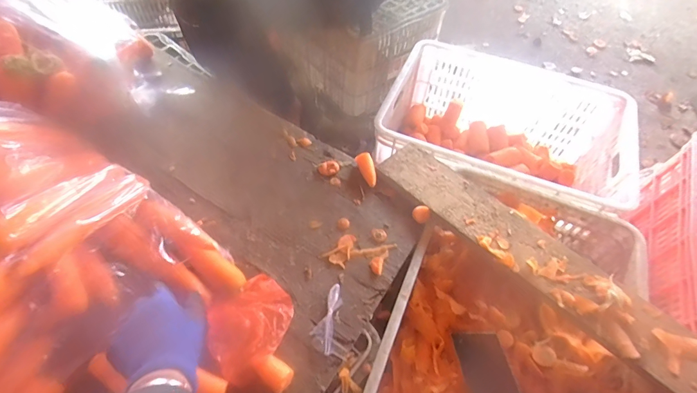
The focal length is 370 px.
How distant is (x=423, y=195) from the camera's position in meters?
0.643

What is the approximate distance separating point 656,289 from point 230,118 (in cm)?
86.5

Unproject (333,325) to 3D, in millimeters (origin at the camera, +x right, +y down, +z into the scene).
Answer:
(-21, 181, 526)

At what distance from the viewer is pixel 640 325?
0.534 metres

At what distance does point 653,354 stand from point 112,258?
29.58 inches

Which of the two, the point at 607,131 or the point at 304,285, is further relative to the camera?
the point at 607,131

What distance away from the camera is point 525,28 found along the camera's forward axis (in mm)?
1481

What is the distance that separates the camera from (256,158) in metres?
0.675

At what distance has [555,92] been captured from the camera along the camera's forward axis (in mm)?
929

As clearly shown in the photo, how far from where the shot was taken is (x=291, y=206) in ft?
2.055

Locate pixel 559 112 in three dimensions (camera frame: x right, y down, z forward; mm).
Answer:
(545, -217, 967)

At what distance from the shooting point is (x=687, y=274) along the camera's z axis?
63.0cm

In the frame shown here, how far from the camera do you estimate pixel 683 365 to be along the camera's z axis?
0.507 meters

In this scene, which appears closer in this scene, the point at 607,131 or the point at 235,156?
the point at 235,156

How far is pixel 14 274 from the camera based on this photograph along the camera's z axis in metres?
0.422

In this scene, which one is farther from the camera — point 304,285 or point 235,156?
point 235,156

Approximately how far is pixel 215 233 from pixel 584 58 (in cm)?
148.3

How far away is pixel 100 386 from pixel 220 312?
158mm

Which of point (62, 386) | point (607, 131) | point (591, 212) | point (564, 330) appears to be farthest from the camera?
point (607, 131)

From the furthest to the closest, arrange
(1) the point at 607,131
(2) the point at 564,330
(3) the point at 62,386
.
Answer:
(1) the point at 607,131 > (2) the point at 564,330 > (3) the point at 62,386

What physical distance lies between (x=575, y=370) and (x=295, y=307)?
0.429 meters

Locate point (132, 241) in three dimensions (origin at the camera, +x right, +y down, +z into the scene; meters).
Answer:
(-0.297, 0.061, 0.515)

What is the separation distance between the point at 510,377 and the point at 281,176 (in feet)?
1.481
